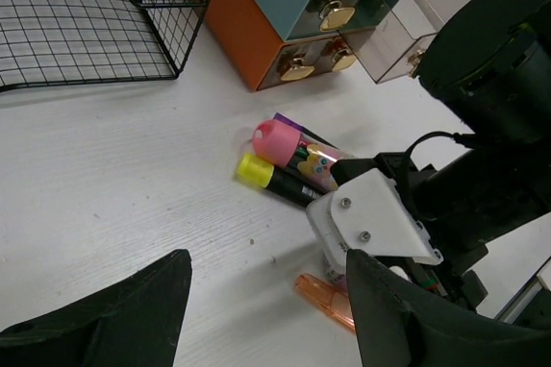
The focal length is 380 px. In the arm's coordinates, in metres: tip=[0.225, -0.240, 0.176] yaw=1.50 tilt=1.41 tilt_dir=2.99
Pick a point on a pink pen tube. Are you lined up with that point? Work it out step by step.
Pink pen tube: pixel (279, 143)
Spot straight below the gripper: (176, 335)
Error right in the image ≈ 0.066 m
Error up in the image ≈ 0.176 m
Image right, in the arm's axes = (cos(yaw), sin(yaw)) = (cos(1.50), sin(1.50)) = (0.071, 0.997)
Image up, in the arm's axes = (-sin(yaw), cos(yaw)) = (-0.997, 0.071)
Move = error right × image right + error up × image up = 0.066 × (0.071, 0.997) + 0.176 × (-0.997, 0.071) = (-0.171, 0.078) m
Target = tip + move = (0.225, -0.240) + (-0.171, 0.078) = (0.054, -0.162) m
Length of the move = √((-0.171)² + 0.078²) = 0.188 m
Lined up (within 0.02 m)? 0.188 ≥ 0.02, so no
